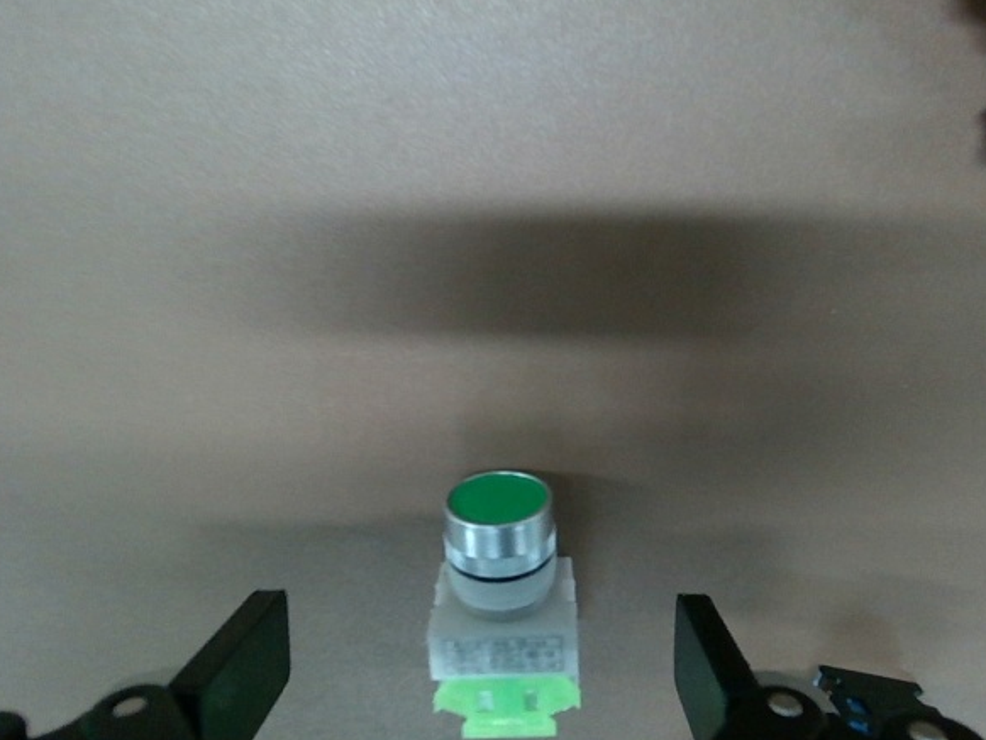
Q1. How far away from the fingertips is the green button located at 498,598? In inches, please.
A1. 0.2in

